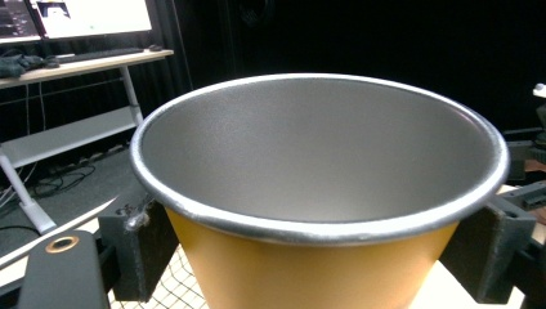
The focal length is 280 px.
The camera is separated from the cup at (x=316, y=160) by 3.9 inches.
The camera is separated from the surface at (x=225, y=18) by 57.2 inches.
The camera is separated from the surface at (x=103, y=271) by 2.4 inches.
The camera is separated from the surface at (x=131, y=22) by 70.6 inches.
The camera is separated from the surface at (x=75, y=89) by 67.7 inches.
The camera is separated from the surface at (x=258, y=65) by 60.5 inches.
